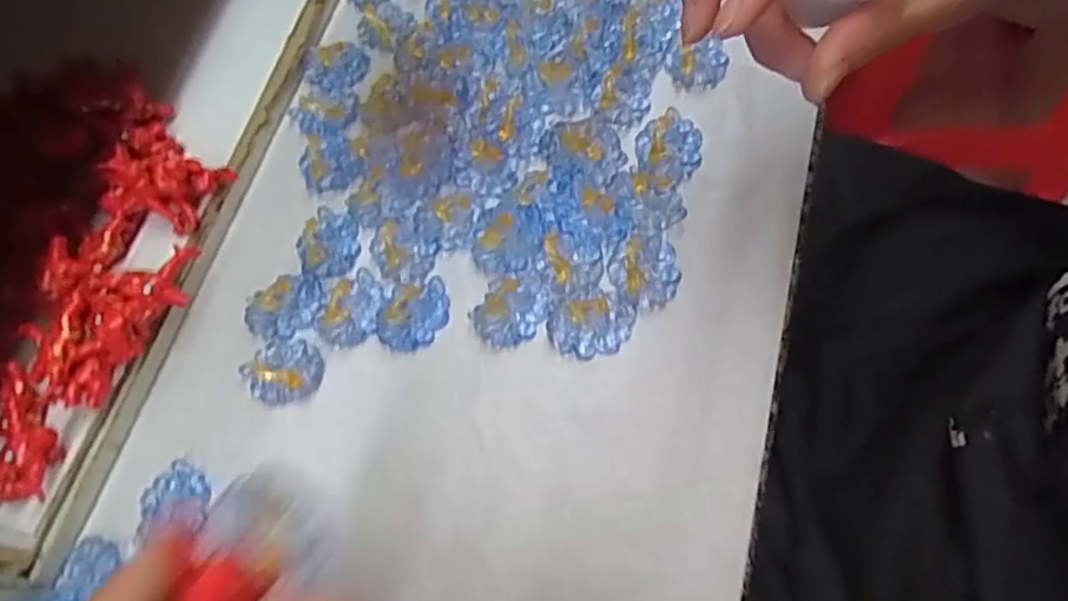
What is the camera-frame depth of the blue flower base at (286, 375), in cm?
32.9
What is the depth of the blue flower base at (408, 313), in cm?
33.3
